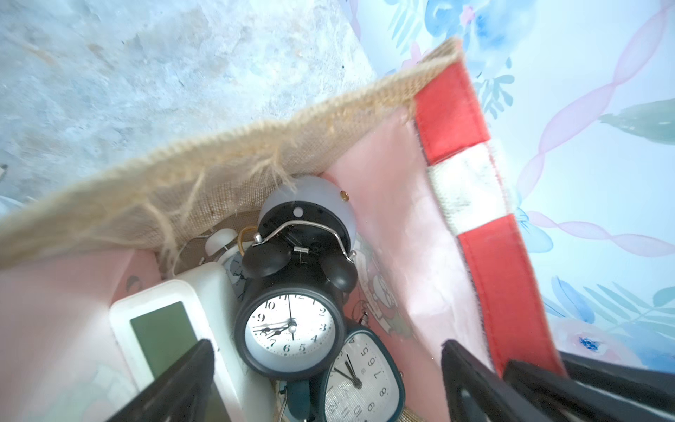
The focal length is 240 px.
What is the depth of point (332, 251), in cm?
18.4
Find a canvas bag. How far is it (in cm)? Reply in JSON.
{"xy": [397, 139], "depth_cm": 14.0}
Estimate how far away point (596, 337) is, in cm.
40.3
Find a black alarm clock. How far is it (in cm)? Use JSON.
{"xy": [299, 268], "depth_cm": 17.9}
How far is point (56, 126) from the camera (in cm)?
22.6
